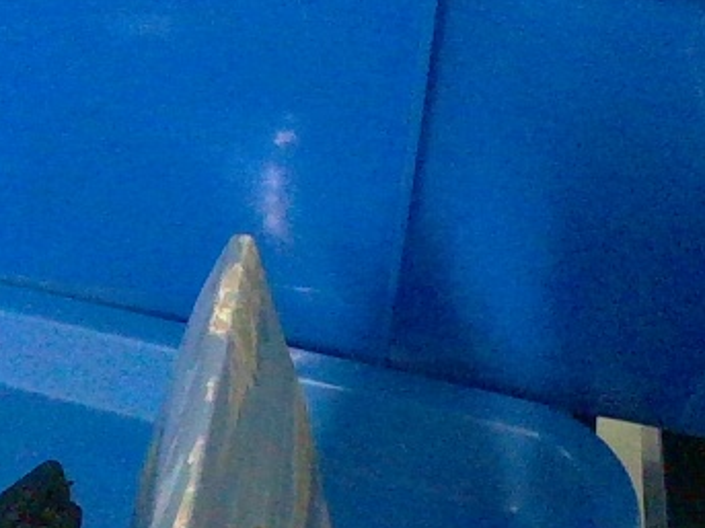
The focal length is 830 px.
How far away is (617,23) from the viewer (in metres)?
0.186

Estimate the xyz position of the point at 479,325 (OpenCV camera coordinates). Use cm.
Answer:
(3.9, 1.9, 25.5)

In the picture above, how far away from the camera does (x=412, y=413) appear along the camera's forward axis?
25.9 cm

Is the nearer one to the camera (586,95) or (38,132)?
(586,95)

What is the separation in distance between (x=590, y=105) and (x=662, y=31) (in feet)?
0.076

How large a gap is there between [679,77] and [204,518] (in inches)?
6.06

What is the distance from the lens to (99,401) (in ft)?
0.929

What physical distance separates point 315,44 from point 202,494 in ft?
0.456

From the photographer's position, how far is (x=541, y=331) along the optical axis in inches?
9.93

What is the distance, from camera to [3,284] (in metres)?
0.291

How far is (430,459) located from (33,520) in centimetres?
19.0

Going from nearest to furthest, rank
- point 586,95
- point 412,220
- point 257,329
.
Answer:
1. point 257,329
2. point 586,95
3. point 412,220

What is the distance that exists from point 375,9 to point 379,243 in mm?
71

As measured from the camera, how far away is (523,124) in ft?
0.681

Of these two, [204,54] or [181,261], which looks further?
[181,261]

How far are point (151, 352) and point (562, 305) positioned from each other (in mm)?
133

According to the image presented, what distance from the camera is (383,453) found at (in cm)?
26.4

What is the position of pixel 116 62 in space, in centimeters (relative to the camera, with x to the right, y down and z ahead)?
(-6.3, -5.4, 22.1)

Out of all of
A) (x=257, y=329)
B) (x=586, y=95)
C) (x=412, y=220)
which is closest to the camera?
(x=257, y=329)

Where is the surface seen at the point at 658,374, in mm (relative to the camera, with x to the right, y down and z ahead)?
(95, 35, 255)

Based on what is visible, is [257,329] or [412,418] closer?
[257,329]

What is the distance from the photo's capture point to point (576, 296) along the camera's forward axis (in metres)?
0.240

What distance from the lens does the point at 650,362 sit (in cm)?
25.2
